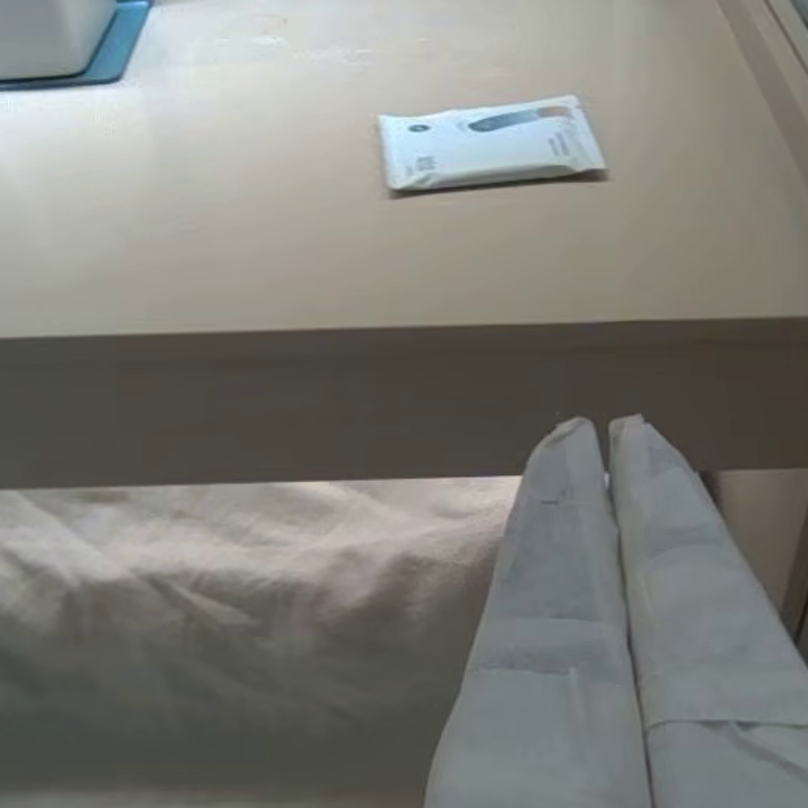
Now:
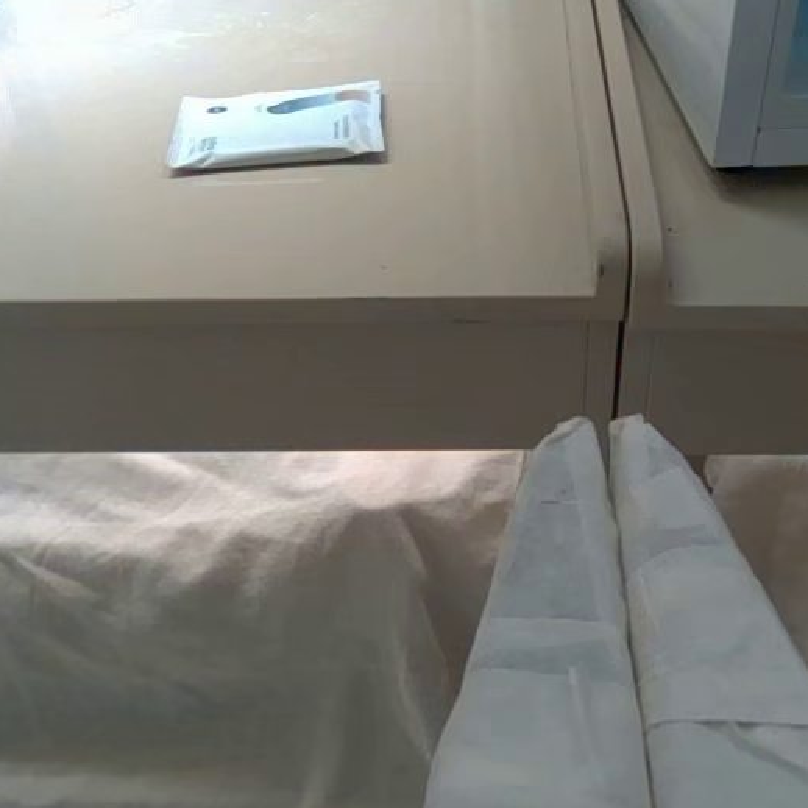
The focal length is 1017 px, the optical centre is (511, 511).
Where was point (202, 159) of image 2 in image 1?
[422, 180]
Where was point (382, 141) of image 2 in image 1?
[602, 158]
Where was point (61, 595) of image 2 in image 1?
[218, 621]
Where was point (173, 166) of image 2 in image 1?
[394, 187]
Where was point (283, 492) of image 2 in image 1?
[442, 512]
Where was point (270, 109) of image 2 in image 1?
[473, 127]
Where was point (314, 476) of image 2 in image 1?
[475, 496]
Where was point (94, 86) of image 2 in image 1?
[278, 106]
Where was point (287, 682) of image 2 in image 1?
[449, 705]
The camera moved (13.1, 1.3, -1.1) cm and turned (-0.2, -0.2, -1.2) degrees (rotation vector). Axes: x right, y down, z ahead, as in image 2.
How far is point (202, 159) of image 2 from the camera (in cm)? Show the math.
Same point in image 1: (422, 180)
Lens distortion: small
Without the rotation = (422, 180) rotated by (0.2, 0.2, 1.2) degrees = (432, 174)
Disparity in x = 432 - 202 = 230 px
Pixels from centre = 432 - 511 = -79 px
Depth = (focal length · move right - pixels from centre · move ahead) / disparity = (1017 · 13.1 - (-79) · (-1.1)) / 230 = (13322.7 - 86.9) / 230 = 13235.8 / 230 = 57.5 cm
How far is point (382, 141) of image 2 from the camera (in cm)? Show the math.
Same point in image 1: (602, 158)
Lens distortion: small
Without the rotation = (602, 158) rotated by (0.2, 0.2, 1.2) degrees = (613, 156)
Disparity in x = 613 - 382 = 231 px
Pixels from centre = 613 - 511 = 102 px
Depth = (focal length · move right - pixels from centre · move ahead) / disparity = (1017 · 13.1 - 102 · (-1.1)) / 231 = (13322.7 - (-112.2)) / 231 = 13434.9 / 231 = 58.2 cm
